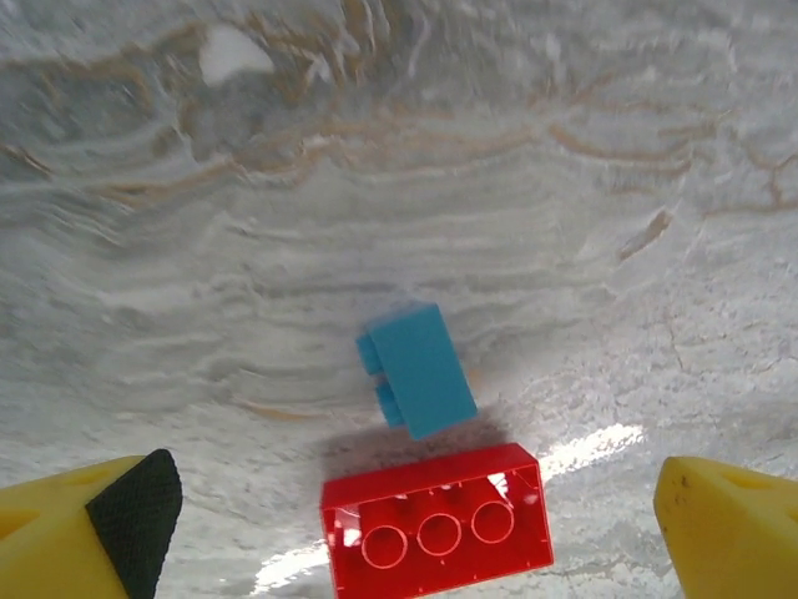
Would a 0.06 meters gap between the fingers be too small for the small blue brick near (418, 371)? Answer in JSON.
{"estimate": false}
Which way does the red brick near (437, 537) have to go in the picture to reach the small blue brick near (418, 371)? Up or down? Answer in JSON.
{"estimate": "up"}
